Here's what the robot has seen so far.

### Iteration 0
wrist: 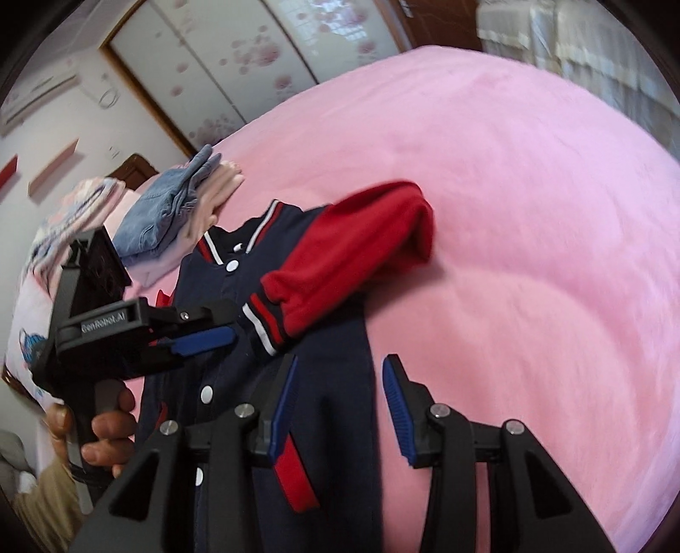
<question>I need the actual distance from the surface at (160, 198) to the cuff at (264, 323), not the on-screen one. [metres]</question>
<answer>About 0.514 meters.</answer>
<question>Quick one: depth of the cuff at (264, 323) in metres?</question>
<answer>Looks like 0.199 meters.</answer>
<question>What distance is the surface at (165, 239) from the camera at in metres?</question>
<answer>About 0.390 meters.</answer>

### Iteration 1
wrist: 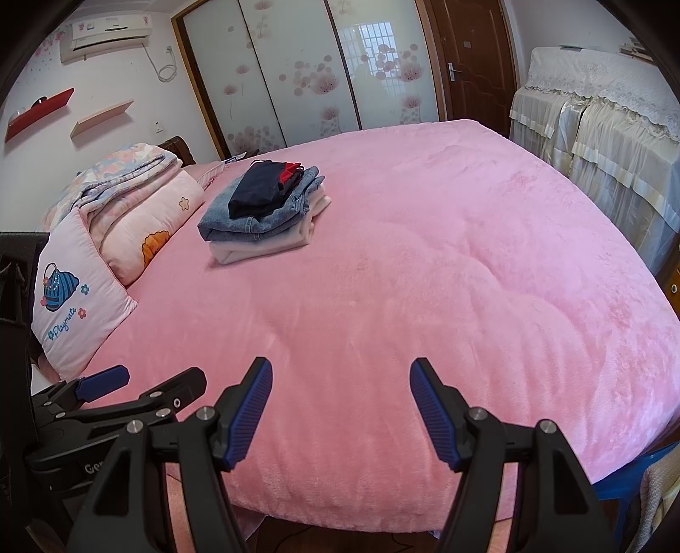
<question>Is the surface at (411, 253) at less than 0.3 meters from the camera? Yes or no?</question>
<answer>No.</answer>
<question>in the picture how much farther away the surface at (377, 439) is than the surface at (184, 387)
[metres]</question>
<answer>It's 0.136 meters deeper.</answer>
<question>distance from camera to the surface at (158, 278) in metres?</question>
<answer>It's roughly 0.662 meters from the lens.</answer>
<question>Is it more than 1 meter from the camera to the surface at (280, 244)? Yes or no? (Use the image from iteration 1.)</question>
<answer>No.</answer>
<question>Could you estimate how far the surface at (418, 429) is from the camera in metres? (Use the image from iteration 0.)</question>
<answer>Roughly 0.071 meters.</answer>
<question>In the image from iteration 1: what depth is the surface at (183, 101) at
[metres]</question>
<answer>About 1.511 meters.</answer>
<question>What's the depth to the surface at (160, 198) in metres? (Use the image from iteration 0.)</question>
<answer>About 0.472 meters from the camera.</answer>
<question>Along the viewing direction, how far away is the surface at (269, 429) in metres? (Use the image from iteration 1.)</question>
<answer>The depth is 0.287 meters.</answer>
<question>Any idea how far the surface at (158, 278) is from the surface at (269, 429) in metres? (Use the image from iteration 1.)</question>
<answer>About 0.640 meters.</answer>
